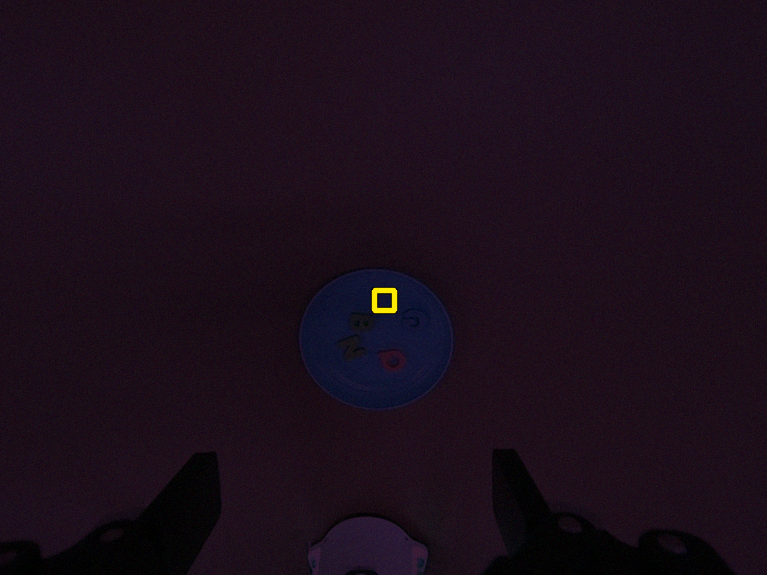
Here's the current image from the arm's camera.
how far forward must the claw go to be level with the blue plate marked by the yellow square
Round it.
44 centimeters
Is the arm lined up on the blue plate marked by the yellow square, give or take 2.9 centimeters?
Yes
